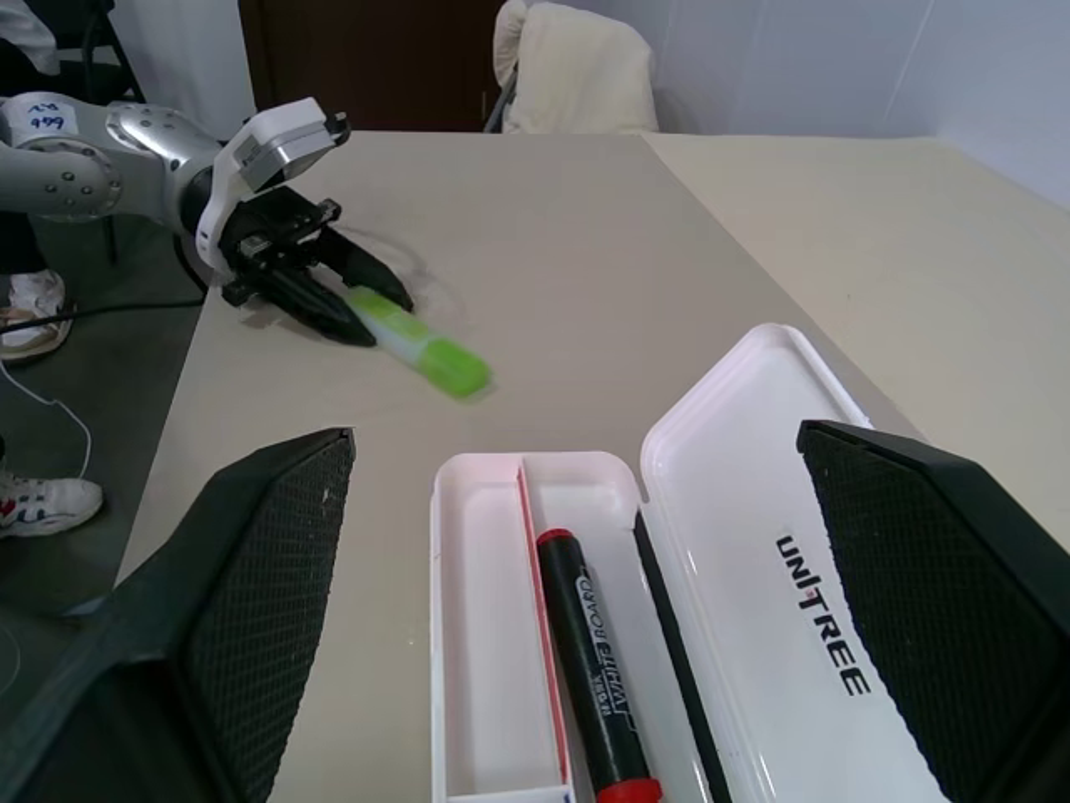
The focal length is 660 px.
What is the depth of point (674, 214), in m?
0.563
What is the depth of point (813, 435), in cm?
9.7
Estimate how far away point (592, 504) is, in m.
0.296
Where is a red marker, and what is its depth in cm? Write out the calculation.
Location: (596, 670)
Opposite edges: (565, 679), (616, 662)
Apparent span = √((616 − 565)² + (679 − 662)²) = 54 px
Physical span ≈ 1.8 cm
Depth = focal length × physical span / apparent span = 660 × 1.8 / 54 = 22.0 cm
